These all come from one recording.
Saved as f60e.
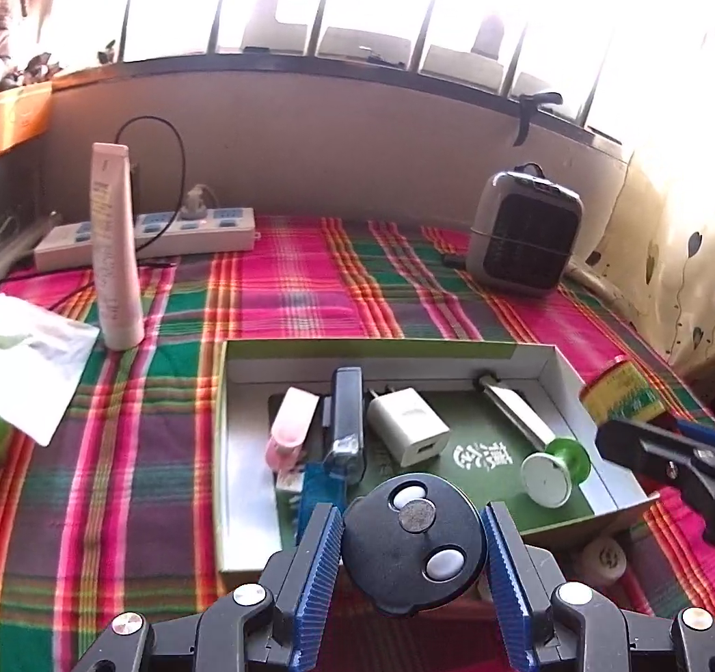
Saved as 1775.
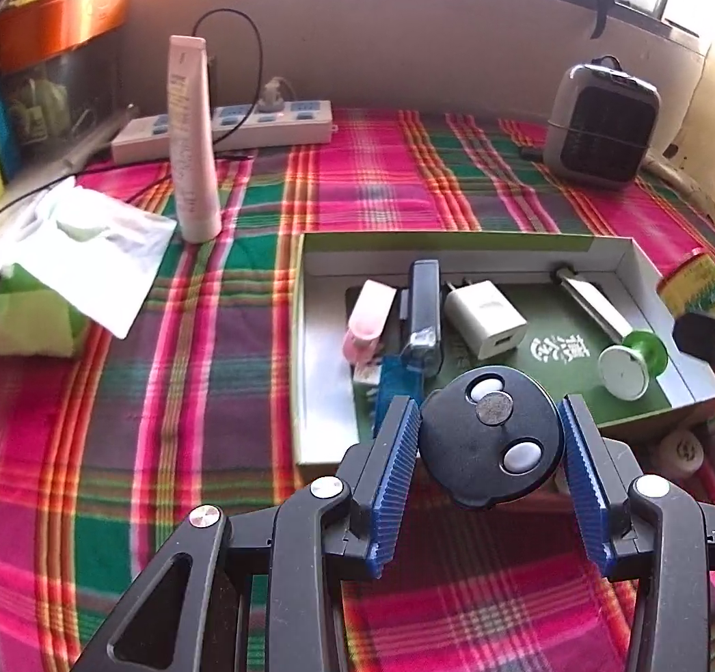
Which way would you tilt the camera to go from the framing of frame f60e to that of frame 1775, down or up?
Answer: down
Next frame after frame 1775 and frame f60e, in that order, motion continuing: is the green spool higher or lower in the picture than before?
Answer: lower
